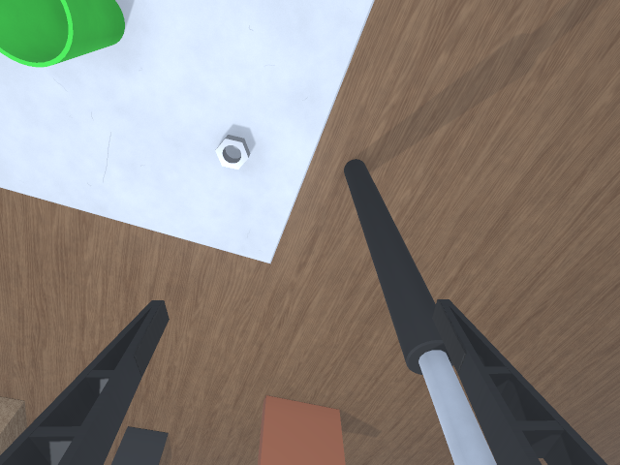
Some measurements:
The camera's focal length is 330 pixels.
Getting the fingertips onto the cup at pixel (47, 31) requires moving 0.21 m left, 0.09 m up and 0.25 m forward.
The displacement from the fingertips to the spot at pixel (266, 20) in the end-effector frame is 0.03 m left, 0.10 m up and 0.29 m forward.
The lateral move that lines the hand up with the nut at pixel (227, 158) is 0.09 m left.
